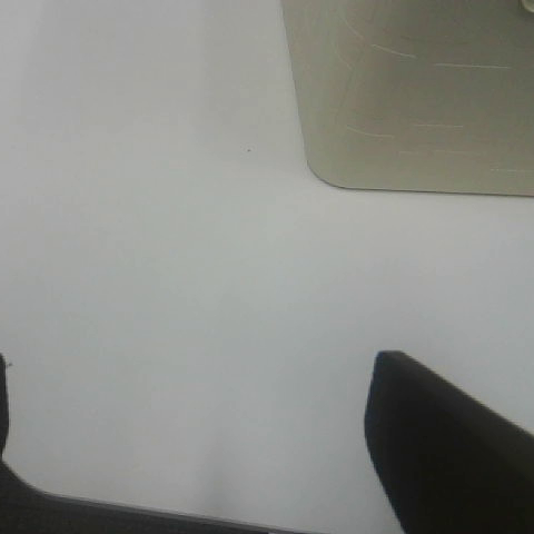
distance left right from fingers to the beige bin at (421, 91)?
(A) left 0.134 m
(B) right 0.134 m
B
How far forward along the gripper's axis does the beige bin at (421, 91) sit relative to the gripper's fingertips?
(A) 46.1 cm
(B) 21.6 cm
B
